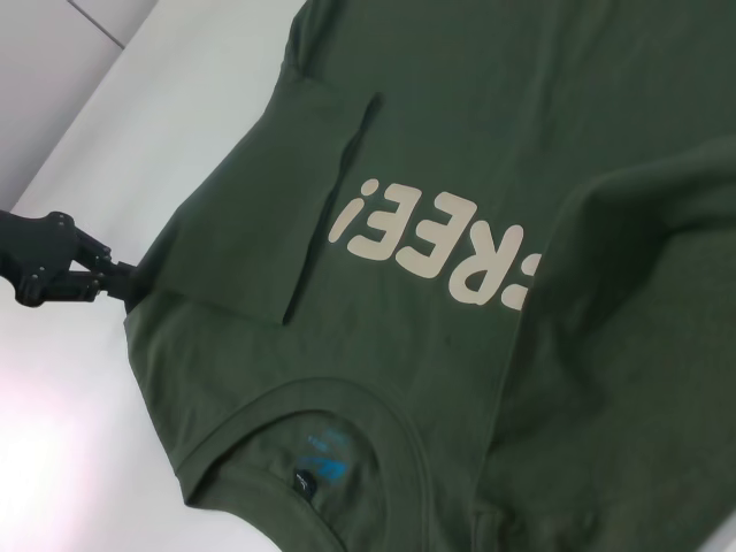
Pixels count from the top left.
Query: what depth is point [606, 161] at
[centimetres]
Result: Roughly 36.3 cm.
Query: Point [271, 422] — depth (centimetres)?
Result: Roughly 41.5 cm.
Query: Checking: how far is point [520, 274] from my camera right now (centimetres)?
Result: Roughly 36.4 cm.
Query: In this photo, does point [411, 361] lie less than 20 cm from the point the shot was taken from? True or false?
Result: False.
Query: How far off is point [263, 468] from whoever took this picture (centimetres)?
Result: Roughly 40.0 cm.
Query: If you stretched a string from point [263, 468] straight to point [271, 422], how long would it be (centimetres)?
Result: Roughly 2.8 cm.
